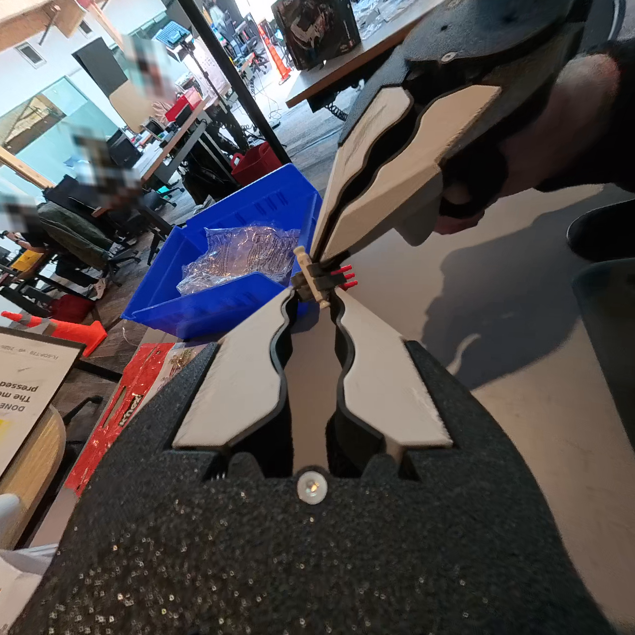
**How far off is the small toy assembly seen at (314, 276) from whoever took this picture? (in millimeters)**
130 millimetres

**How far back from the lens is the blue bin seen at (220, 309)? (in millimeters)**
358 millimetres

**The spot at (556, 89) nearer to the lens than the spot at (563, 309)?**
yes

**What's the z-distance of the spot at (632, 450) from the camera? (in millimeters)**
159 millimetres

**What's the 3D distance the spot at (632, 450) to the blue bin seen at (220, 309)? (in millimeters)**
386 millimetres

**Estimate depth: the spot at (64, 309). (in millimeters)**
3348 millimetres

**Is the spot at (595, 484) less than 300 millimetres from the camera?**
yes

